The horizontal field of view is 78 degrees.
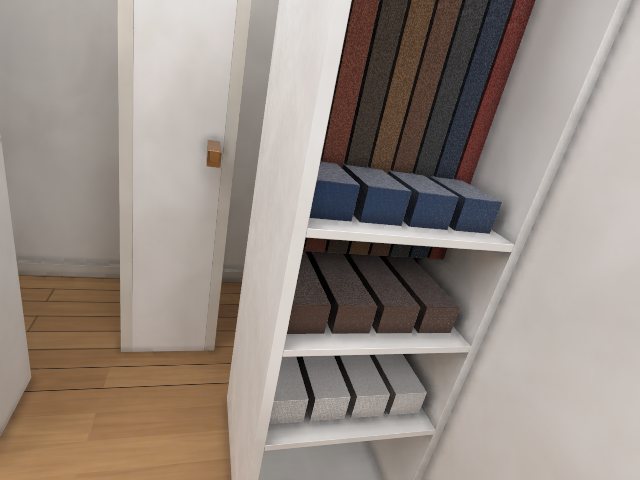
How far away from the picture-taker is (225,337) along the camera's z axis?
216.1 cm

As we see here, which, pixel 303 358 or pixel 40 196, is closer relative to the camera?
pixel 303 358

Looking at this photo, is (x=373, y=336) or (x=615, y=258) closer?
(x=615, y=258)

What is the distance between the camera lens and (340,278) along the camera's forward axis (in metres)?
1.142

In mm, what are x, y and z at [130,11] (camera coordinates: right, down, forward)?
(-648, -781, 1349)

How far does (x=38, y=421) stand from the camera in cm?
151.5

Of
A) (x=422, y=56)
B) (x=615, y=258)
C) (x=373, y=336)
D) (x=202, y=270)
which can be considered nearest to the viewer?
(x=615, y=258)

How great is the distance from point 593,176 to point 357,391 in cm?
83.2

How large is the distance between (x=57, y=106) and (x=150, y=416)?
1.612 metres

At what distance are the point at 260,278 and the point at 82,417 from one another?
1.056 m

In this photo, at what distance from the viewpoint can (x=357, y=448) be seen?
1644 mm

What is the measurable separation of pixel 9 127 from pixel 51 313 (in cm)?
98.0

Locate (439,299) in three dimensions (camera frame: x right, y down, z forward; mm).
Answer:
(345, 172, 1141)

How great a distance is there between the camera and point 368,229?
88.4 centimetres

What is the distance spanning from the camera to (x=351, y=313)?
102.8 cm

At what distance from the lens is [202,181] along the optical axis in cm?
166.0

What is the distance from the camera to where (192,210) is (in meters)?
1.703

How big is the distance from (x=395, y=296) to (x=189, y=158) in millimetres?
1020

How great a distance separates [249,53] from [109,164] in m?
0.995

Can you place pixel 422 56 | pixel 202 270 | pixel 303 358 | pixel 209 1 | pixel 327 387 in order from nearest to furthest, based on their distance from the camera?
pixel 422 56 < pixel 327 387 < pixel 303 358 < pixel 209 1 < pixel 202 270

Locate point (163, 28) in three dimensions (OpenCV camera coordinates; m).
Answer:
(-0.553, -0.747, 1.394)

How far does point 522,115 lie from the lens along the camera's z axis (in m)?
0.991

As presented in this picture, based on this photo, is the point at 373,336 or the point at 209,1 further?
the point at 209,1
